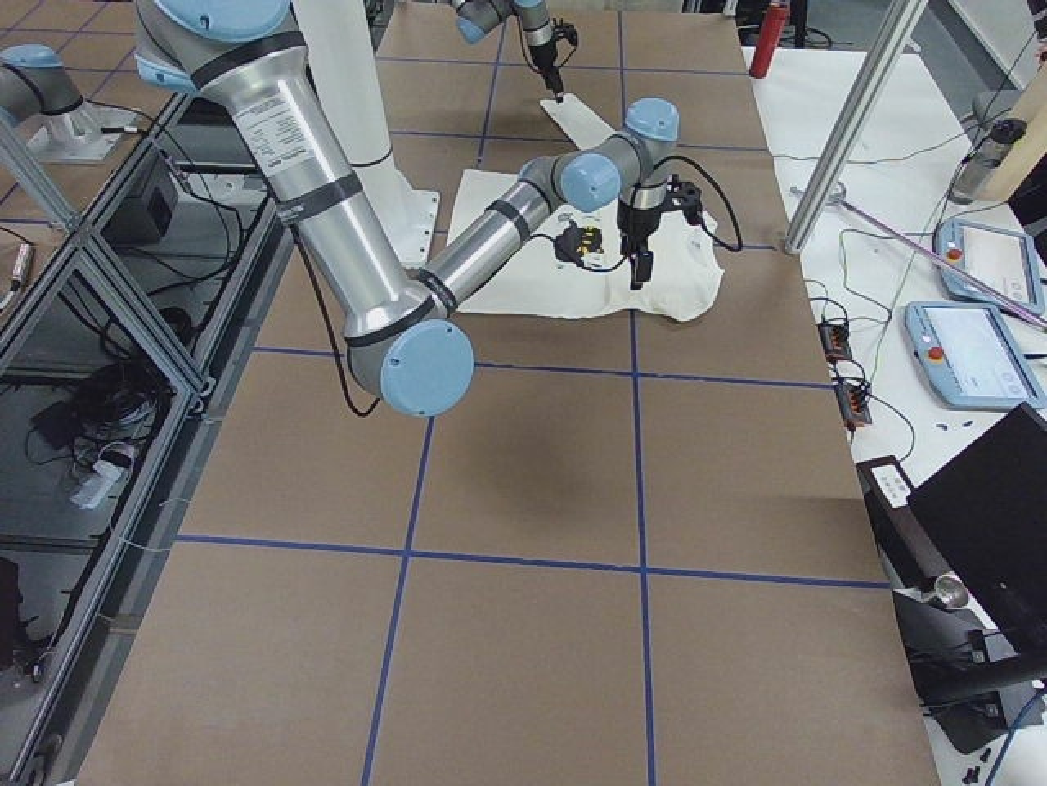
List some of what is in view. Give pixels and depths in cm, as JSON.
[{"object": "grey aluminium frame post", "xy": [846, 141], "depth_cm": 118.6}, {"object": "black box under rack", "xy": [143, 216], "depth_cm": 241.1}, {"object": "black monitor", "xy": [979, 526], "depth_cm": 88.1}, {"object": "reacher grabber stick", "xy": [840, 197], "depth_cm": 169.3}, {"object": "red cylinder bottle", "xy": [774, 25], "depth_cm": 196.1}]
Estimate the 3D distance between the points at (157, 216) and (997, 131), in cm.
287.9
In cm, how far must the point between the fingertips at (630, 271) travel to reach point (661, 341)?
21.9
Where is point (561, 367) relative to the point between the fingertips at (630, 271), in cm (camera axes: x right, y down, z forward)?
-12.1, 17.7, 11.5
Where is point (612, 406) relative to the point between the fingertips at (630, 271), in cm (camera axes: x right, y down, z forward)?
-2.4, 25.6, 6.5
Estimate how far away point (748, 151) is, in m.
1.662
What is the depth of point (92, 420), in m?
1.970
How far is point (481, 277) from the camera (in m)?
0.899
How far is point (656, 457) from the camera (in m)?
1.123
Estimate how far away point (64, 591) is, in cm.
169.4
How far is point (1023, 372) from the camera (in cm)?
133.3
